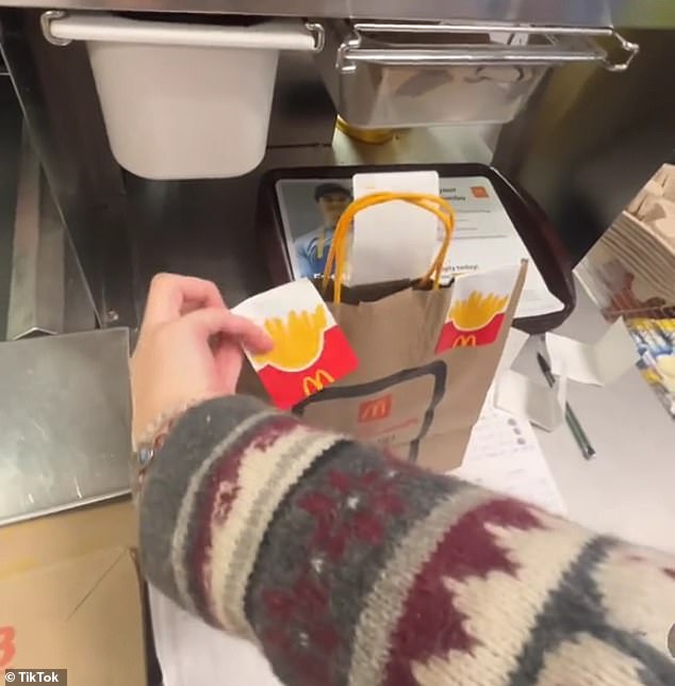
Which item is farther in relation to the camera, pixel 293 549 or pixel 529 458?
pixel 529 458

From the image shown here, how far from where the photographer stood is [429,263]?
1.72 feet

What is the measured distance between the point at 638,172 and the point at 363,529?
1.87 ft

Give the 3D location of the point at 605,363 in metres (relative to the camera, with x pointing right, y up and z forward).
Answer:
(0.26, -0.02, 0.71)

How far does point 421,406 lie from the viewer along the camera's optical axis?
541 mm

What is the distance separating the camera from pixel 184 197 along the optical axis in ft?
2.65

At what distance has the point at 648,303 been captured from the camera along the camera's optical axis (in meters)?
0.85

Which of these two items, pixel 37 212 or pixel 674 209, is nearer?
pixel 37 212

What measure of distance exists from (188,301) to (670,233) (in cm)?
61

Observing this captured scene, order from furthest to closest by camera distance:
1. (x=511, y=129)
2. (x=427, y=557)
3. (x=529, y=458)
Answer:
1. (x=511, y=129)
2. (x=529, y=458)
3. (x=427, y=557)

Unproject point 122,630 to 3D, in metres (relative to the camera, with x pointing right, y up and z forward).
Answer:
(-0.14, -0.18, 0.46)

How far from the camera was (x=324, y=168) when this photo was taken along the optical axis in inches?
30.5

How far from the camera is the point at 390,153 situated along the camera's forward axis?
0.88 metres

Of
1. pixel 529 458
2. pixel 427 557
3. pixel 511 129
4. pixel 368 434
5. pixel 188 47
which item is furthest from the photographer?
pixel 511 129

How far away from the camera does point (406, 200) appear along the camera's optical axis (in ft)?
1.59

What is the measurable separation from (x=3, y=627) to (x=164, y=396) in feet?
0.68

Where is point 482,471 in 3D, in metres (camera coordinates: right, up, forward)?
(0.13, -0.11, 0.64)

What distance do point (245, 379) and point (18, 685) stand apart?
225 mm

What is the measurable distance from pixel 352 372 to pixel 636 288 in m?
0.50

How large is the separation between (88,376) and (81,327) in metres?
0.08

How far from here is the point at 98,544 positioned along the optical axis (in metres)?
0.51

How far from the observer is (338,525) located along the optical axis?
10.9 inches

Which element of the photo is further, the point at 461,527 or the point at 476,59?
the point at 476,59
